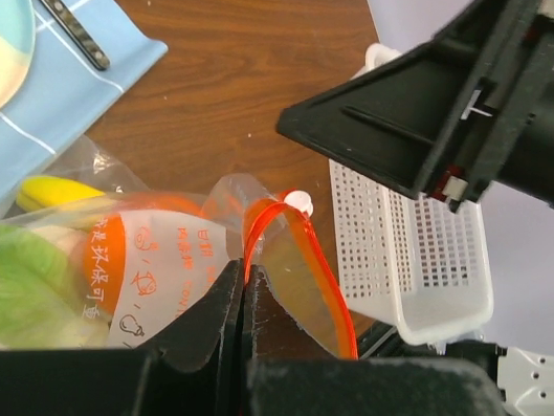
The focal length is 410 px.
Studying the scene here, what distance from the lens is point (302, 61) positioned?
21.59 inches

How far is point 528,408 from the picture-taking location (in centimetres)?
42.2

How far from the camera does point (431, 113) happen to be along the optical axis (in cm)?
17.6

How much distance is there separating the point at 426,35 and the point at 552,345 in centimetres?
57.9

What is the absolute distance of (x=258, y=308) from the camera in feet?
0.324

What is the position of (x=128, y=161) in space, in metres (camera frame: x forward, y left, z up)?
(0.354, 0.130, 0.040)

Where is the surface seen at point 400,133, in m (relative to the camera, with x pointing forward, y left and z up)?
(0.179, -0.054, 0.033)

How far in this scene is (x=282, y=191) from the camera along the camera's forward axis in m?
0.483

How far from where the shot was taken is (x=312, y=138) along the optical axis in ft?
0.652

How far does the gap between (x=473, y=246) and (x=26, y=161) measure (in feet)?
1.885

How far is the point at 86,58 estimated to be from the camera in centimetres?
33.9

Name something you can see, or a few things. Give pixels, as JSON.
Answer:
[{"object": "orange-red zipper", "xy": [332, 292]}]

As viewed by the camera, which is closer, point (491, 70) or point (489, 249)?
point (491, 70)

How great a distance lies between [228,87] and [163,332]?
0.398 m

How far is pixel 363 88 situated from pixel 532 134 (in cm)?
7.5

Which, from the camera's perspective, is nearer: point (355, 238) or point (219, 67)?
point (219, 67)

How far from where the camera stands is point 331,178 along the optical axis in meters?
0.534

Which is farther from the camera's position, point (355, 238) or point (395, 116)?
point (355, 238)
